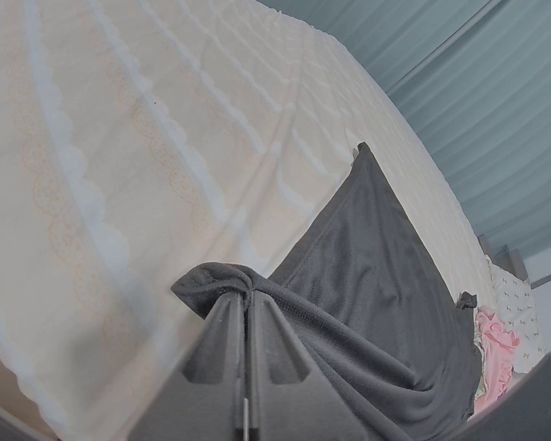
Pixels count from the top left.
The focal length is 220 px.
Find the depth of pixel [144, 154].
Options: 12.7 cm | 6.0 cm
12.7 cm
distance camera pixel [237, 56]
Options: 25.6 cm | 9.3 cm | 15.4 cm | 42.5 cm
25.6 cm
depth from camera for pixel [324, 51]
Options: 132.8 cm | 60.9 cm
60.9 cm
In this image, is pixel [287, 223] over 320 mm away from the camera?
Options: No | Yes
No
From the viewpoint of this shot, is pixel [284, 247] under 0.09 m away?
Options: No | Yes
No
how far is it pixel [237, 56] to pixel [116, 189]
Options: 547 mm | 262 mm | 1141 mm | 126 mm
262 mm
